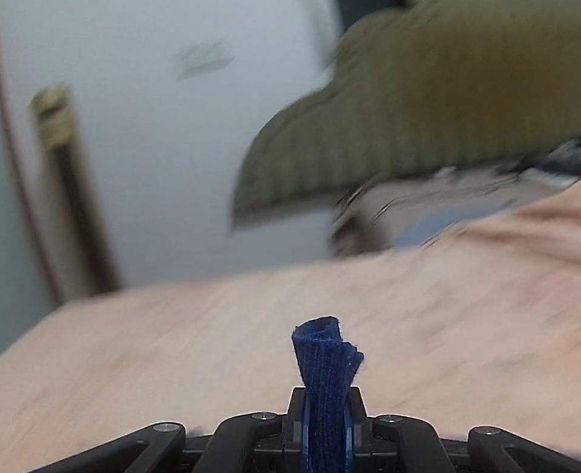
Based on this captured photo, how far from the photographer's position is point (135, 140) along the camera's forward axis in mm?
1433

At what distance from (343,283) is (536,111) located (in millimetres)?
1206

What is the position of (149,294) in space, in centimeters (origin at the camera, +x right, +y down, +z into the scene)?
(-24.9, 9.6, 75.6)

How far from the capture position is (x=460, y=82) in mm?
1349

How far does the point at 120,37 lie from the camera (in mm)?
1352

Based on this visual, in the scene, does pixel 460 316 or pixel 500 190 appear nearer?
pixel 460 316

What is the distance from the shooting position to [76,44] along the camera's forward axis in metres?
1.346

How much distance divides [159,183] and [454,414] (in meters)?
1.333

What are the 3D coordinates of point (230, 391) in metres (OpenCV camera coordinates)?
(-0.059, 0.147, 0.407)

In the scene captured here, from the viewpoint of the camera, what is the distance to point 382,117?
4.554 ft

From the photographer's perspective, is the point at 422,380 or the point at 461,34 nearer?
the point at 422,380

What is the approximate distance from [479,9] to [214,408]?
1475mm

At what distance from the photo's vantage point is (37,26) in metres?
1.316

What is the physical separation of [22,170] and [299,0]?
1132 mm

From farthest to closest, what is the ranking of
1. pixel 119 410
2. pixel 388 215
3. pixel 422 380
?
pixel 388 215 → pixel 119 410 → pixel 422 380

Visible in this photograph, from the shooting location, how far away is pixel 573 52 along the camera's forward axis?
129.8 cm

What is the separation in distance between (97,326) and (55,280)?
40.36 inches

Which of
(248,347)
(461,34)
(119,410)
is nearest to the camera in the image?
(119,410)

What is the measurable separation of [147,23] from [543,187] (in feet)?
4.302

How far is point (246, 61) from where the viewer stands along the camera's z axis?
4.548ft

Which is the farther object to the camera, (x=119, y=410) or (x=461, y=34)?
(x=461, y=34)

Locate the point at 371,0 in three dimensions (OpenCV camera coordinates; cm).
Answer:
(26.2, -83.2, 138.9)

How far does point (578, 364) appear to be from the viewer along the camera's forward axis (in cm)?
30.1
